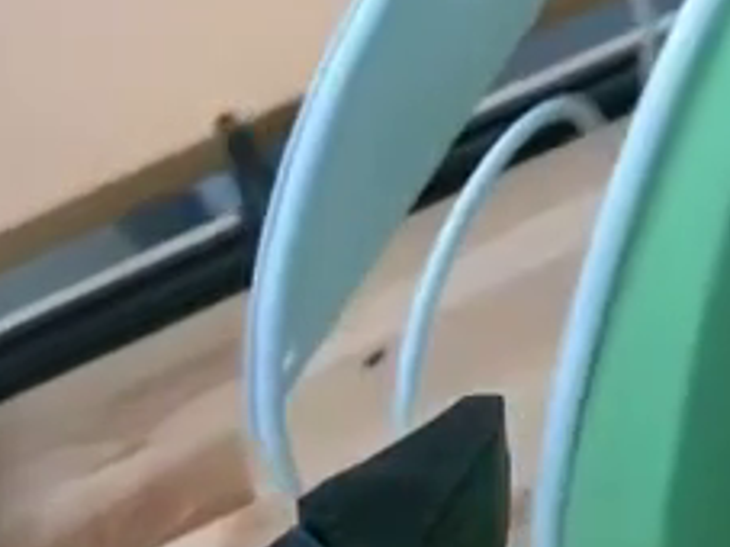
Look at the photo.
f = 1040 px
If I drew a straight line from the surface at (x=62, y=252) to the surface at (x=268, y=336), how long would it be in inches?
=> About 14.6 inches.
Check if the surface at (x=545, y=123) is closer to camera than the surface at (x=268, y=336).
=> No.
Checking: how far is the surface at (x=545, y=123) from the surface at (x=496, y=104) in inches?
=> About 1.0 inches.
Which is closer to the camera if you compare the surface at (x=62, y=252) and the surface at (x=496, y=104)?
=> The surface at (x=496, y=104).
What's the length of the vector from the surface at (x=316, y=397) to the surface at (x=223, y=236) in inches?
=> About 3.5 inches.
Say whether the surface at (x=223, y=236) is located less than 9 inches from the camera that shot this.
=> No.
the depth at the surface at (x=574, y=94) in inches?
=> About 18.3 inches.
